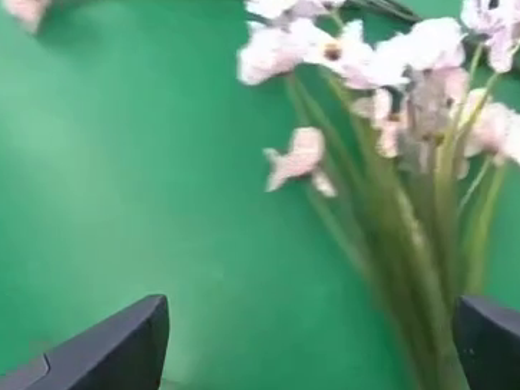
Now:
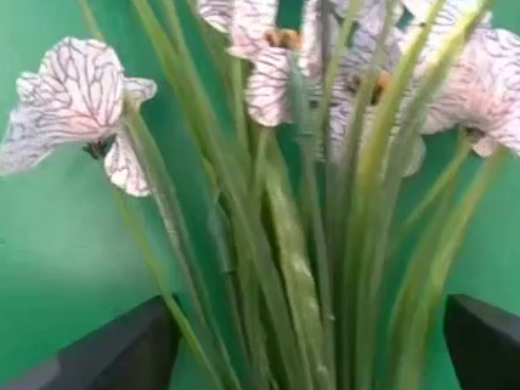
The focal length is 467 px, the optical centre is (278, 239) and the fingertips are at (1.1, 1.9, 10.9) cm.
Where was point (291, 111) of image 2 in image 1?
[401, 149]
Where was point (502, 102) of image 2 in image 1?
[502, 136]
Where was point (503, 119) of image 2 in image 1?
[504, 144]
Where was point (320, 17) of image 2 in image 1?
[409, 106]
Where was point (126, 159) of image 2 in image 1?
[324, 179]
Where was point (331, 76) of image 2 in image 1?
[417, 133]
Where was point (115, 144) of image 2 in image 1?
[318, 172]
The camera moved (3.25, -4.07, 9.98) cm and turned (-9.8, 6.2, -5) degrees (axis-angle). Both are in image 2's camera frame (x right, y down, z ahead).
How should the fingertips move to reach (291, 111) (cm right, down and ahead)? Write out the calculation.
In image 1: (401, 149)
Lens distortion: small
Without the rotation = (401, 149) rotated by (9.8, -6.2, 5) degrees = (364, 75)
Disparity in x = 364 - 291 = 73 px
Pixels from centre = 364 - 278 = 86 px
Depth = (focal length * move right - pixels from centre * move ahead) / disparity = (467 * 3.25 - 86 * 9.98) / 73 = (1517.75 - 858.28) / 73 = 659.47 / 73 = 9.0 cm
Right of the camera = (x - centre x) * depth / focal length = (291 - 278) * 9.0 / 467 = 0.3 cm
Down from the camera = (y - centre y) * depth / focal length = (111 - 239) * 9.0 / 467 = -2.5 cm
Offset = (right, down, depth) - fingertips = (0.3, -2.5, 9.0) - (1.1, 1.9, 10.9) = (-0.8, -4.4, -1.9) cm
If I closed now, would that point be between the fingertips? no
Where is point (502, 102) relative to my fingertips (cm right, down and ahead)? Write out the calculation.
In image 1: (502, 136)
Lens distortion: small
Without the rotation = (502, 136) rotated by (9.8, -6.2, 5) degrees = (463, 74)
Disparity in x = 463 - 502 = -39 px
Pixels from centre = 463 - 278 = 185 px
Depth = (focal length * move right - pixels from centre * move ahead) / disparity = (467 * 3.25 - 185 * 9.98) / (-39) = (1517.75 - 1846.3) / (-39) = -328.55 / (-39) = 8.4 cm
Right of the camera = (x - centre x) * depth / focal length = (502 - 278) * 8.4 / 467 = 4.0 cm
Down from the camera = (y - centre y) * depth / focal length = (102 - 239) * 8.4 / 467 = -2.5 cm
Offset = (right, down, depth) - fingertips = (4.0, -2.5, 8.4) - (1.1, 1.9, 10.9) = (2.9, -4.4, -2.5) cm
If I closed now, would that point be between the fingertips? no
